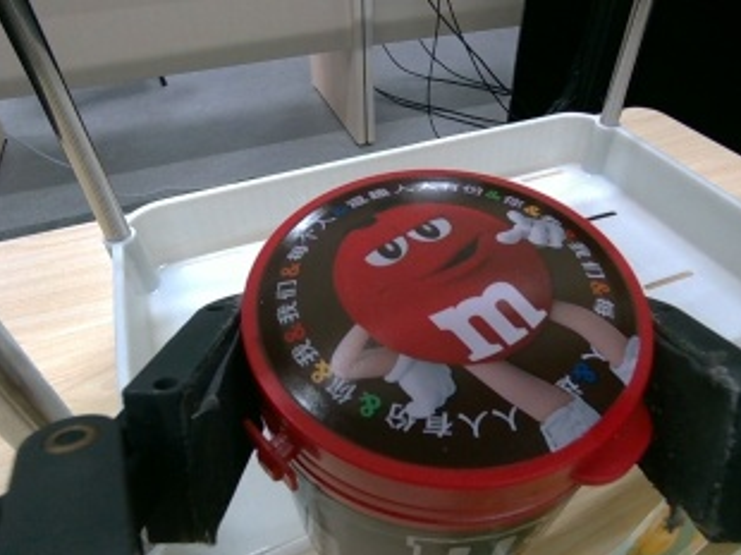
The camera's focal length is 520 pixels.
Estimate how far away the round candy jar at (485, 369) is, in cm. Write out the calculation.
True size ≈ 5.8 cm
Edge pixels: (255, 374), (649, 367)
Size in pixels = √((649 − 255)² + (374 − 367)²) = 394 px
Depth = focal length × true size / size in pixels = 520 × 5.8 / 394 = 7.7 cm
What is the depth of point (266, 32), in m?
1.551
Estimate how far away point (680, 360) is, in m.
0.077
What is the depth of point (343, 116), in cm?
180.2
